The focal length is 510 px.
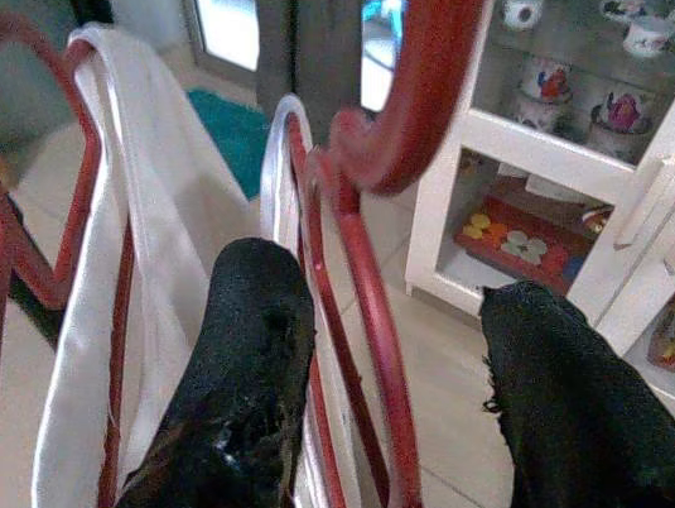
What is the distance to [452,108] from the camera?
2.24 inches

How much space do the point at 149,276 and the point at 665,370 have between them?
93.6 cm

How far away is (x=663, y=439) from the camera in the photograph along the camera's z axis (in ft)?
0.200

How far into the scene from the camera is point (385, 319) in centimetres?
8.7

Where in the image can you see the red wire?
(374, 344)

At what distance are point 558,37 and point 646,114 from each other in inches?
7.49

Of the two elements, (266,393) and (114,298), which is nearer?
(266,393)

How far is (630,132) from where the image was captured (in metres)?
0.744

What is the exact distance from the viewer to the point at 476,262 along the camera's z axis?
3.382 feet

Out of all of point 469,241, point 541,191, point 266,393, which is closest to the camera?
point 266,393

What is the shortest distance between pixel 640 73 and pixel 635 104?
0.142 meters

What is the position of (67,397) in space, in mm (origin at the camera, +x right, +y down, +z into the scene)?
(-74, 39, 144)

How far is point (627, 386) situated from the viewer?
0.068 meters

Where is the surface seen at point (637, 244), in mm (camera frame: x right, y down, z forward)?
(406, -13, 673)

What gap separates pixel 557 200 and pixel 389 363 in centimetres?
78.7

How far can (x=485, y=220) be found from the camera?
1.060 meters

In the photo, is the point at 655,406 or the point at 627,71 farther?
the point at 627,71

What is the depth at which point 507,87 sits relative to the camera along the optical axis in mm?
759
